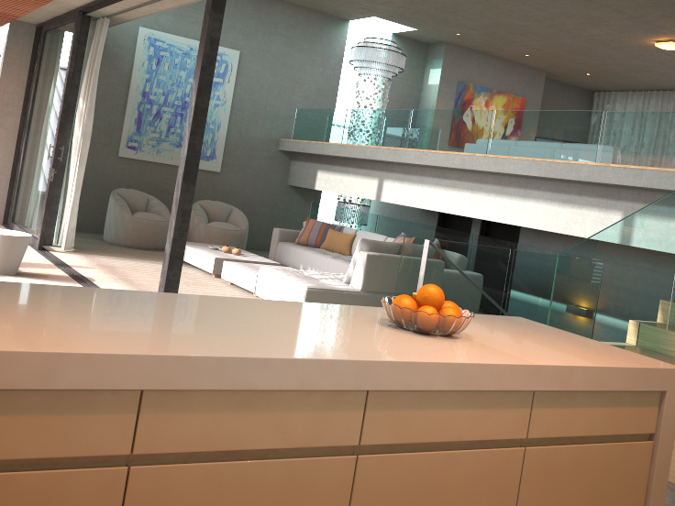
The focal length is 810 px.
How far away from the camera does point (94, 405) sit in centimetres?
180

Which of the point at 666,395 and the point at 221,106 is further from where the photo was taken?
the point at 221,106

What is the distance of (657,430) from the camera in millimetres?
2844

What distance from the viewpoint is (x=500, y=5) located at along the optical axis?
11.5 metres

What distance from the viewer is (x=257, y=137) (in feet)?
45.0

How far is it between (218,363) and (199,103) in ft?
15.7

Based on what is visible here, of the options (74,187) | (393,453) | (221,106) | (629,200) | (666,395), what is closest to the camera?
(393,453)

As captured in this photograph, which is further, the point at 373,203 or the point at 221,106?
the point at 373,203

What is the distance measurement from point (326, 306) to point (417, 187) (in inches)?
324

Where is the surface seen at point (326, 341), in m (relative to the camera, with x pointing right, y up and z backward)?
(-0.03, -0.24, -2.30)

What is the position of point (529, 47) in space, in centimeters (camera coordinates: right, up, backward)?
(342, 365, -1409)

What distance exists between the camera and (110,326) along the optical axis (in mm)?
2034

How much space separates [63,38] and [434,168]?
199 inches

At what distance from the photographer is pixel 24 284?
241cm

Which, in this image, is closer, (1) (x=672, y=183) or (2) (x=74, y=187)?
(1) (x=672, y=183)

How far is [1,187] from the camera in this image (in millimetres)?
11736

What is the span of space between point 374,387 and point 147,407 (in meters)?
0.60

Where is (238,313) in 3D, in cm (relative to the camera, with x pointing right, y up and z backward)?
(-30, -18, -250)

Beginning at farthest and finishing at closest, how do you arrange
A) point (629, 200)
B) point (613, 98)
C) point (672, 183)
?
1. point (613, 98)
2. point (629, 200)
3. point (672, 183)

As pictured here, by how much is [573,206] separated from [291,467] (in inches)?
283

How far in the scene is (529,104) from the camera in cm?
1615

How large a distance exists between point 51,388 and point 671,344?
5.02 m

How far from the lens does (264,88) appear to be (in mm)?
13628
